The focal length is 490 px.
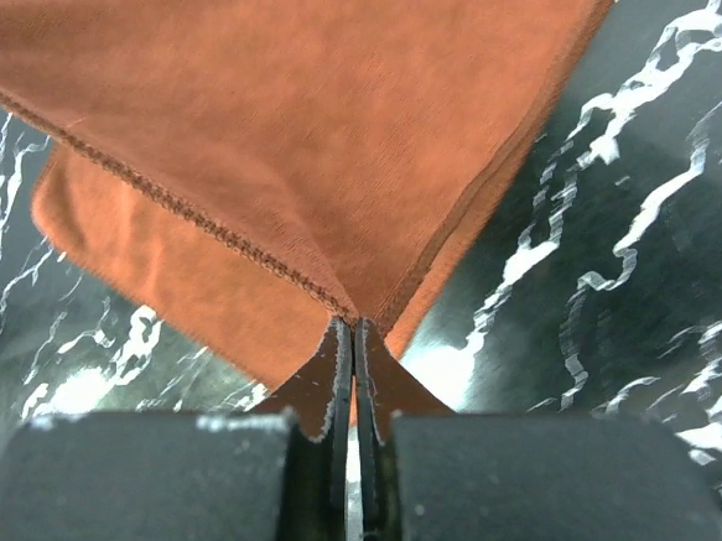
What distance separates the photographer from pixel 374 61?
0.860 feet

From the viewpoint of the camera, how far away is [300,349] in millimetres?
298

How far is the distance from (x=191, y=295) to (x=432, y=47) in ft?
0.70

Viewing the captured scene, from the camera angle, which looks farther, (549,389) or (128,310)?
(128,310)

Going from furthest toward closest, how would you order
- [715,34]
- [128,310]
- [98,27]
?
[128,310]
[98,27]
[715,34]

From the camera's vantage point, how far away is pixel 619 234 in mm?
246

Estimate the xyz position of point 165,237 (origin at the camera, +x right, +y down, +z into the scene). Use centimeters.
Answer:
(-13.2, -2.3, 32.5)

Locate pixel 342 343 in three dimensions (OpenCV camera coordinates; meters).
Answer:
(-0.005, 0.018, 0.121)

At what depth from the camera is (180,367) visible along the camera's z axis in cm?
32.8

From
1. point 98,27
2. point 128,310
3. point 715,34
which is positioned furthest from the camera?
point 128,310

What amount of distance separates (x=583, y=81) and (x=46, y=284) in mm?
385

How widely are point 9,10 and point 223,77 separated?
0.11 metres

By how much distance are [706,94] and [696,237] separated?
0.227 ft

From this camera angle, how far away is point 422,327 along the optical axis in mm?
278

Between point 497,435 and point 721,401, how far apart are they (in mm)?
268

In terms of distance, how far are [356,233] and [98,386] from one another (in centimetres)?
23.6

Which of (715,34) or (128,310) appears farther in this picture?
(128,310)

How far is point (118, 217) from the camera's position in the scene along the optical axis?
33.6 cm

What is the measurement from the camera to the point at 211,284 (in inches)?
12.38

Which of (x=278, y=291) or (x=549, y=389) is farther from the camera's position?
(x=278, y=291)

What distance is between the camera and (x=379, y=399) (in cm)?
8.6

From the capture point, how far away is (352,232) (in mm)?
250

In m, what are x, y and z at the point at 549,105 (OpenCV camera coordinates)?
(0.099, -0.087, 0.253)
